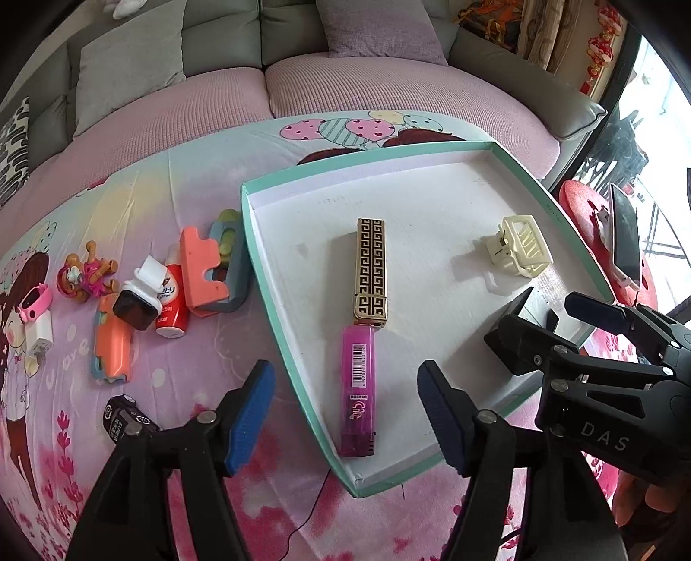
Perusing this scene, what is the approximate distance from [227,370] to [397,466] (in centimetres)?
12.2

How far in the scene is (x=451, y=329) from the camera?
0.568 feet

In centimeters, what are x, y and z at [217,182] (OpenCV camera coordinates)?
(-12.9, -11.7, 23.1)

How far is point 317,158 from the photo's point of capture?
25.0cm

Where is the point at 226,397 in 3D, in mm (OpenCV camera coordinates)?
(-43, 37, 85)

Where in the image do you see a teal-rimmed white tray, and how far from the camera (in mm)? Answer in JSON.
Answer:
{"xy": [259, 276], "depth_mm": 155}

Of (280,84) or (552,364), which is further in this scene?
(280,84)

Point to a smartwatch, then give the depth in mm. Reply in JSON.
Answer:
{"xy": [136, 298], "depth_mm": 130}

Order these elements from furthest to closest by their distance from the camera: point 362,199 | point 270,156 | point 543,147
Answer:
point 543,147 → point 270,156 → point 362,199

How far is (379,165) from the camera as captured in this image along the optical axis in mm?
226

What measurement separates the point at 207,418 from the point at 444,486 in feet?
0.472

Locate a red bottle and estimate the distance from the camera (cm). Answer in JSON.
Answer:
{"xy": [173, 298], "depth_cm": 15.9}

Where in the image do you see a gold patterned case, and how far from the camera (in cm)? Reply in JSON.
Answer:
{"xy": [370, 270], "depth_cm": 17.2}

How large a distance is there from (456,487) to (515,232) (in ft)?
0.651

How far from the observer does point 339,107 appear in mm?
369

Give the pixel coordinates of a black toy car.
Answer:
(125, 421)

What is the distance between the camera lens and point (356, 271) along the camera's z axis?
0.173m

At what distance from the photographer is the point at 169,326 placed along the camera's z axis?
0.497 ft

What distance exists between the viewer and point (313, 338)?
0.167 m

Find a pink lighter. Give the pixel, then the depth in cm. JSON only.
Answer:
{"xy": [357, 389], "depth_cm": 14.6}

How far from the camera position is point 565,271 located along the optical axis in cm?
20.1

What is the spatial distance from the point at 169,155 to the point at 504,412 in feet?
1.436

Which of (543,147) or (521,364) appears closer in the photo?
(521,364)
